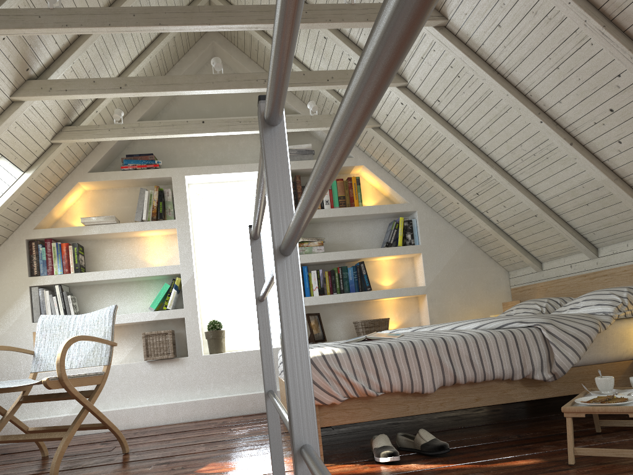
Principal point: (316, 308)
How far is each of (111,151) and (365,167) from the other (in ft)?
6.22

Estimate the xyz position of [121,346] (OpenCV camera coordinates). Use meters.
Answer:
(-1.45, 0.29, 4.05)

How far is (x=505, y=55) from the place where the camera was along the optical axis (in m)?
2.43

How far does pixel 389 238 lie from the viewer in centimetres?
421

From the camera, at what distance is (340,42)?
310 cm

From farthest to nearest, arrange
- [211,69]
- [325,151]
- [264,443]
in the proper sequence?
[211,69] > [264,443] > [325,151]

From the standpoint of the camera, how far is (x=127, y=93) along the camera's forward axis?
2.86 m

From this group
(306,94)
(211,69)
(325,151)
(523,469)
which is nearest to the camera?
(325,151)

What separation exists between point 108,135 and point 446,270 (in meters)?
2.58

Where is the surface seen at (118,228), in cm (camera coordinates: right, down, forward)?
(-142, -57, 390)

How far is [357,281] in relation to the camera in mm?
4159

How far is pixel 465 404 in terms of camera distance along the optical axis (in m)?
2.30

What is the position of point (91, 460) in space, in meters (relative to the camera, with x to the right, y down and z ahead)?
(-1.14, 0.77, 2.76)

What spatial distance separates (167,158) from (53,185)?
84 centimetres

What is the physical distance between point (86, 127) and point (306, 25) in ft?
5.64

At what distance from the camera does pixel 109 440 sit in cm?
333

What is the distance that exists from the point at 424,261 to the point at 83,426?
2664mm

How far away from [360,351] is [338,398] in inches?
8.1

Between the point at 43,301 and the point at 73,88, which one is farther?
the point at 43,301

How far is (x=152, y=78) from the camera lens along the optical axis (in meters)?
2.87

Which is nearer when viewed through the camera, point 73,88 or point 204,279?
point 73,88

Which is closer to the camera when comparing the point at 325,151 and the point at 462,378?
the point at 325,151

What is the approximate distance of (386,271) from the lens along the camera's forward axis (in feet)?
14.3
